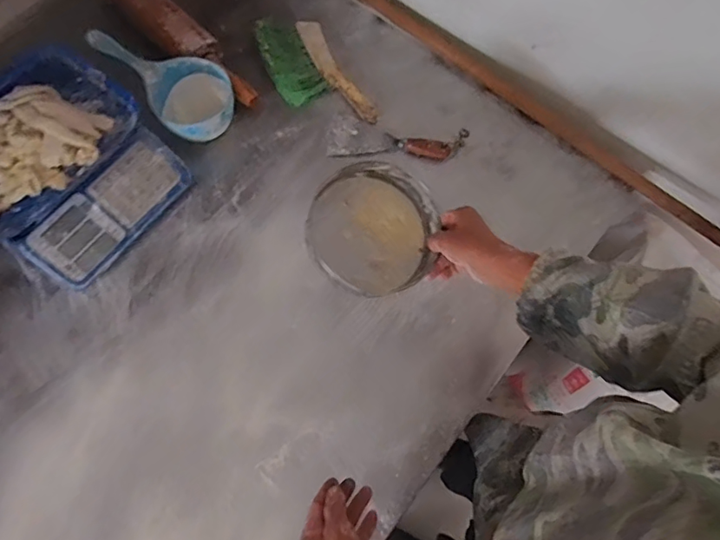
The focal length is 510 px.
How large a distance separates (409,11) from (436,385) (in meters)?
0.655

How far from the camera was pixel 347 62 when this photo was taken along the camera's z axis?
90.8cm

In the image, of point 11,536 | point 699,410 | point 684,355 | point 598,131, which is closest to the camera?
point 699,410

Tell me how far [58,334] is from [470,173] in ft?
2.279

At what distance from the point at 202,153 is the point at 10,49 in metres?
0.402

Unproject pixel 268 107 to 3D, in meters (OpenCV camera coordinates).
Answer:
(-0.159, -0.282, 0.887)

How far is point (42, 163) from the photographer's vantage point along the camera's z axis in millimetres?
725

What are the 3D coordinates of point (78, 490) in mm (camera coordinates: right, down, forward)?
(-375, 293, 680)

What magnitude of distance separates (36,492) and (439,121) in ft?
2.678

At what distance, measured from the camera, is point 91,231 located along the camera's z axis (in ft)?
2.496

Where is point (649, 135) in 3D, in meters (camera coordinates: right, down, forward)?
(0.460, -0.214, 0.811)

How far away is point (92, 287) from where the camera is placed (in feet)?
2.545

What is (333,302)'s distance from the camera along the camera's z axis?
2.515 ft

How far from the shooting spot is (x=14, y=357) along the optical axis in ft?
2.439

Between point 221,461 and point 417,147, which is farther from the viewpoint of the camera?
point 417,147

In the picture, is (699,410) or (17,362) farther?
(17,362)

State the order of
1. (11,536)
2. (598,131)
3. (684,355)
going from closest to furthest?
(684,355) < (11,536) < (598,131)

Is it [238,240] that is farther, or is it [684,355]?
[238,240]

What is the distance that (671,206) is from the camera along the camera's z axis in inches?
31.63

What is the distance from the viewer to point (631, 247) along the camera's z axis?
2.858 feet

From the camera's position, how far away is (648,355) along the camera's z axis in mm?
471

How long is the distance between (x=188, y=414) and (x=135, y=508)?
0.439 ft

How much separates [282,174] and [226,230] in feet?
0.427
